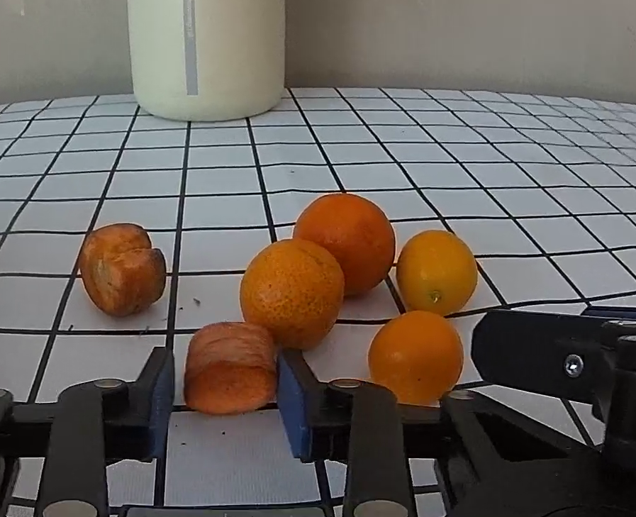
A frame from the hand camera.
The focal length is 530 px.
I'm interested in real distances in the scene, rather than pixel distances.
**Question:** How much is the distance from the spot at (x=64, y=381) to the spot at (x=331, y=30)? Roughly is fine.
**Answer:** 454 millimeters

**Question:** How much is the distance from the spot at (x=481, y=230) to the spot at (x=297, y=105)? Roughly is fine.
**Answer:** 239 millimeters

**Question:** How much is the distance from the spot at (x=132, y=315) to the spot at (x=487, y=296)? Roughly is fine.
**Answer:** 153 millimeters

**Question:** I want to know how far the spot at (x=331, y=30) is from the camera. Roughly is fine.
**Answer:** 511 millimeters

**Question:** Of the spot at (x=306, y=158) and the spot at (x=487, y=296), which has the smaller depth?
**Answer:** the spot at (x=487, y=296)

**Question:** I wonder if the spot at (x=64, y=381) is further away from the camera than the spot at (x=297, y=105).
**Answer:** no

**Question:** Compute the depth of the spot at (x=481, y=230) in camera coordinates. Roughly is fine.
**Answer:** 282 millimeters

